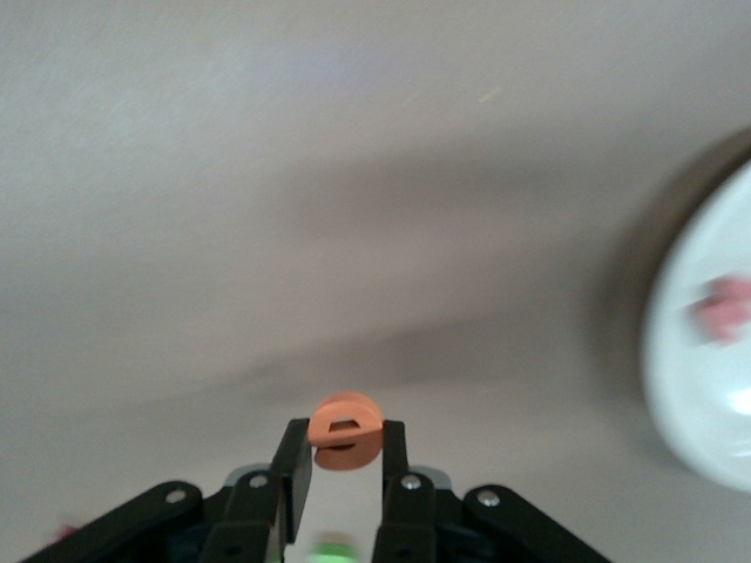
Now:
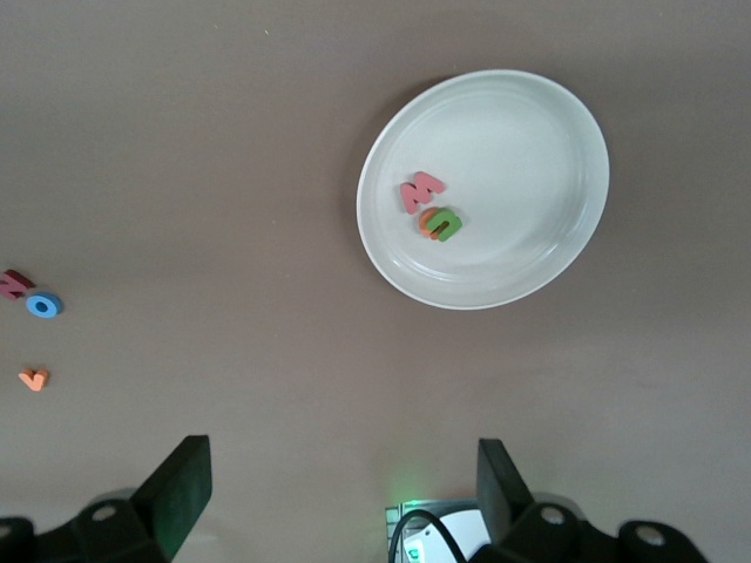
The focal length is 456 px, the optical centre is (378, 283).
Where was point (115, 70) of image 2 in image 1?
[241, 194]
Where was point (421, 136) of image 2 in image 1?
[730, 224]
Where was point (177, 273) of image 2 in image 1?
[324, 494]
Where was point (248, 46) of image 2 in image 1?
[452, 125]
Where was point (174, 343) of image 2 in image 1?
out of view
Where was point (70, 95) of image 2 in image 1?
[170, 243]
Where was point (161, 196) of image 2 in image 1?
[304, 378]
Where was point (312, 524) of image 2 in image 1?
out of view
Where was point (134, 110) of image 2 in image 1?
[267, 251]
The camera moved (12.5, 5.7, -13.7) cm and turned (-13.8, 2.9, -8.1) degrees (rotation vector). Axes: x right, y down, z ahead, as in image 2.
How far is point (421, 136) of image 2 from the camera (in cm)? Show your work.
Same point in image 1: (730, 224)
Lens distortion: small
Corrected for the turn = (730, 224) rotated by (13.8, -2.9, 8.1) degrees = (723, 162)
Shift in x = 723 - 421 = 302 px
Pixels from centre = 723 - 378 = 345 px
Depth = (focal length * move right - pixels from centre * move ahead) / shift = (456 * 12.5 - 345 * (-13.7)) / 302 = (5700 - (-4726.5)) / 302 = 10426.5 / 302 = 34.5 cm
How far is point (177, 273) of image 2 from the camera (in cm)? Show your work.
Same point in image 1: (324, 494)
Lens distortion: small
Corrected for the turn = (324, 494) rotated by (13.8, -2.9, 8.1) degrees = (285, 363)
Shift in x = 285 - 177 = 108 px
Pixels from centre = 285 - 378 = -93 px
Depth = (focal length * move right - pixels from centre * move ahead) / shift = (456 * 12.5 - (-93) * (-13.7)) / 108 = (5700 - 1274.1) / 108 = 4425.9 / 108 = 41.0 cm
